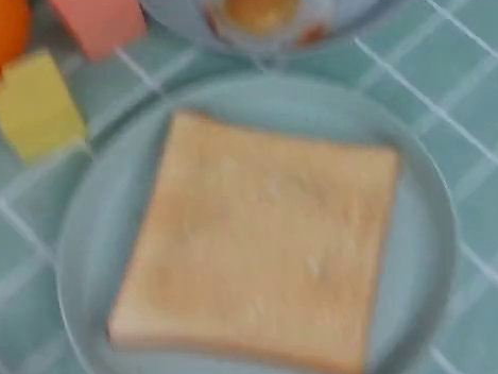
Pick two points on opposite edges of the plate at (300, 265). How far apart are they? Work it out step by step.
True size ≈ 18.7 cm
Edge pixels: (63, 230), (449, 288)
Size in pixels = √((449 - 63)² + (288 - 230)²) = 390 px
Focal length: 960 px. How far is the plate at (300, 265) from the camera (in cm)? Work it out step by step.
Depth = focal length · true size / size in pixels = 960 · 18.7 / 390 = 46.0 cm
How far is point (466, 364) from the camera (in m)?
0.449
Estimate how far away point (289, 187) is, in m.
0.451
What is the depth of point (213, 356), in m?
0.436
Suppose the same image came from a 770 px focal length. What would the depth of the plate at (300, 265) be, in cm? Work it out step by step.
Depth = focal length · true size / size in pixels = 770 · 18.7 / 390 = 36.9 cm
